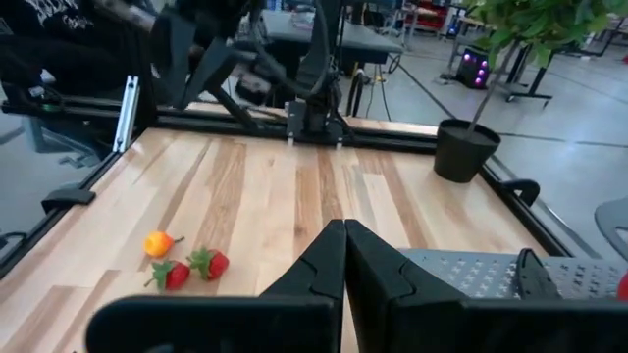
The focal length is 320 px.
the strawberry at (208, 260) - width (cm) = 4
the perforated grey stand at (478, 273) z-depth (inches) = 10
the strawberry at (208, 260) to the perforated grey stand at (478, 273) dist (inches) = 11
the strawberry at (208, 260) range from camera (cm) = 37
